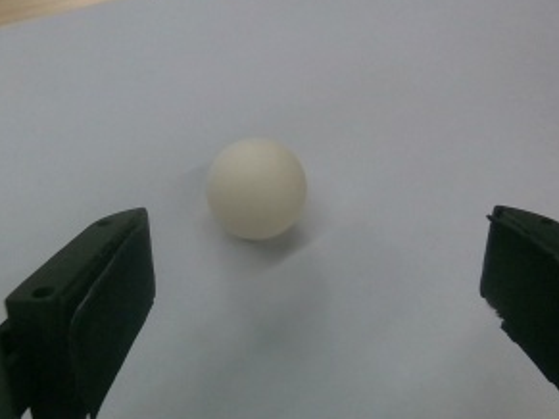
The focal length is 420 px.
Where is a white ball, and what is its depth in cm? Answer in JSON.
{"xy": [258, 185], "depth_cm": 15.2}
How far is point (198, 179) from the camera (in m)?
0.193
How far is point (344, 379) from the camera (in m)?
0.146
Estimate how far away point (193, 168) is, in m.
0.196
